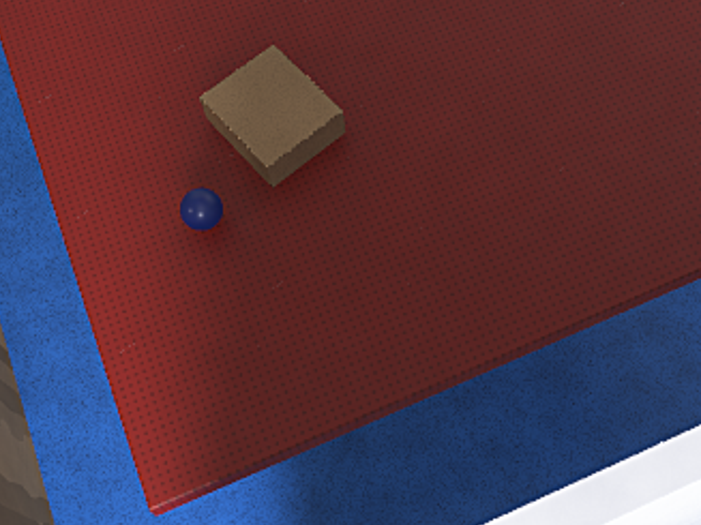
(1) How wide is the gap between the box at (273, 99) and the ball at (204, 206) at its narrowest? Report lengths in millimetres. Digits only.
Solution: 51
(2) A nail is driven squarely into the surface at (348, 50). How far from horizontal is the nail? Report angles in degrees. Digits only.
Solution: 90
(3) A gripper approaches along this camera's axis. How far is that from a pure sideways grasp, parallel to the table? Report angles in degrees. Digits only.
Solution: 65
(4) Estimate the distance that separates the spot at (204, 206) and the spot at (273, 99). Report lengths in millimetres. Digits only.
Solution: 136
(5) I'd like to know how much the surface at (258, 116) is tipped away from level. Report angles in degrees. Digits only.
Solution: 0
